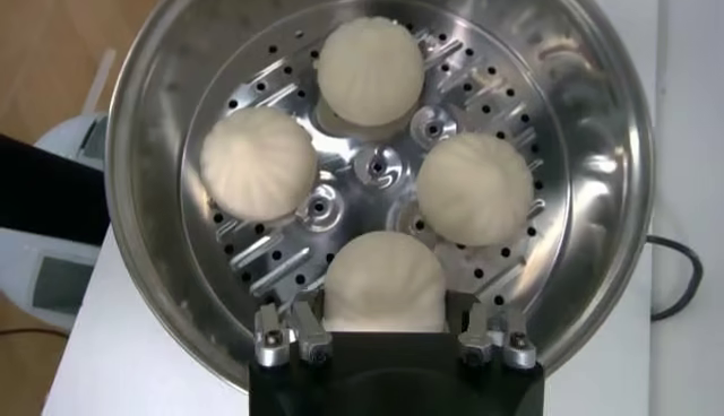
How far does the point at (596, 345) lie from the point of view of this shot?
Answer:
About 0.381 meters from the camera.
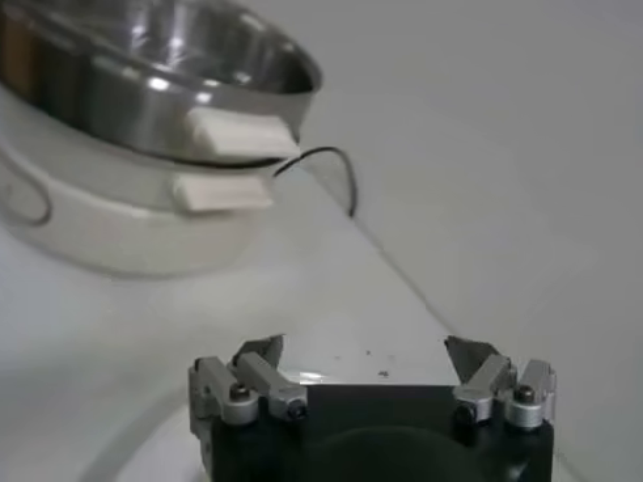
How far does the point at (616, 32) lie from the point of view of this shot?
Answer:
About 0.408 meters from the camera.
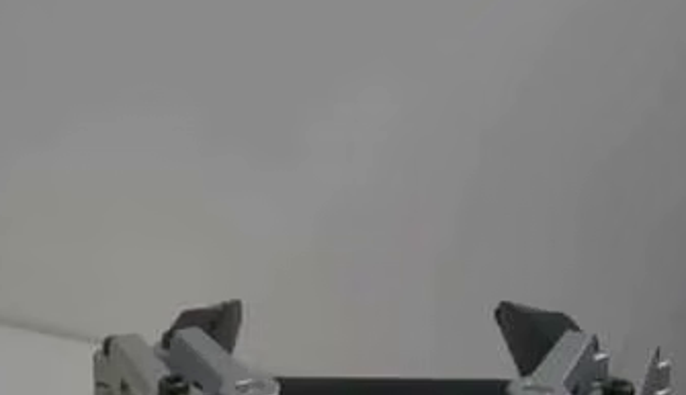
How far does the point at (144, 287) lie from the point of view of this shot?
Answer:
About 0.545 meters from the camera.
